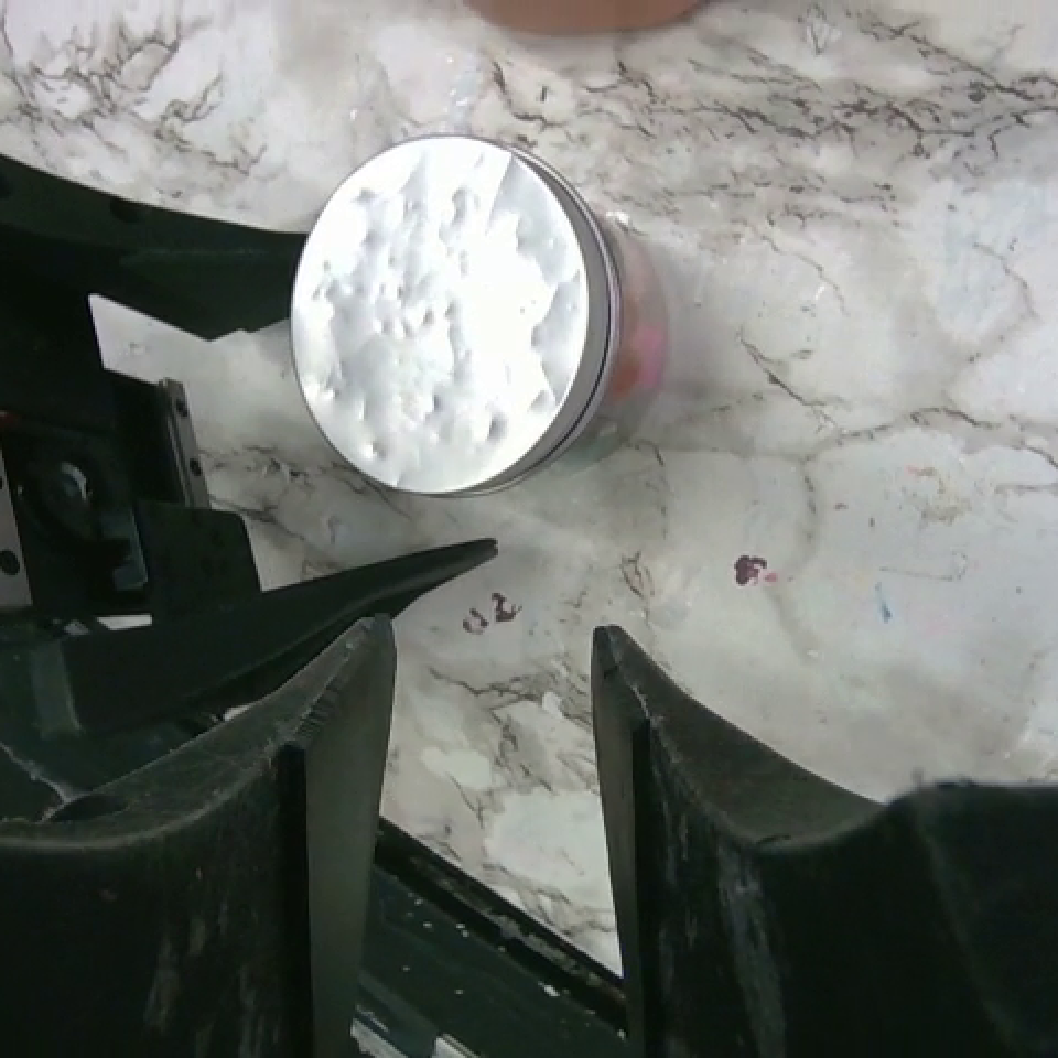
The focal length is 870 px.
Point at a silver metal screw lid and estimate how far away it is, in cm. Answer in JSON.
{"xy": [455, 287], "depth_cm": 19.7}
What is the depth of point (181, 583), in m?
0.240
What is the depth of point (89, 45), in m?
0.323
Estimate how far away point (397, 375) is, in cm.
20.6
